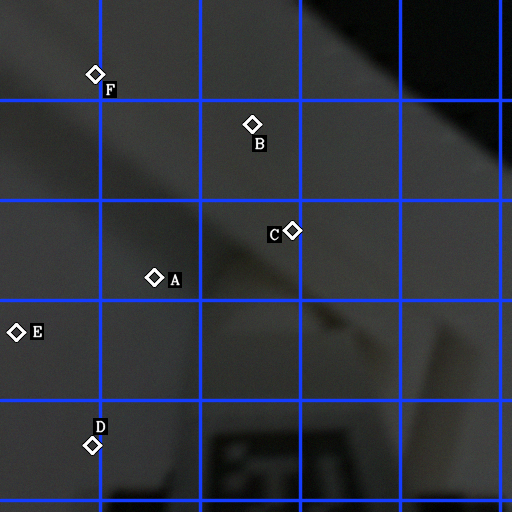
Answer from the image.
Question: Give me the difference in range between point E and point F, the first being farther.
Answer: 3.1 centimetres

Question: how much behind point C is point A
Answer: 2.6 centimetres

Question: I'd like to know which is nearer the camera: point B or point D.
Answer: point B

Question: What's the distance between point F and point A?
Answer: 3.9 centimetres

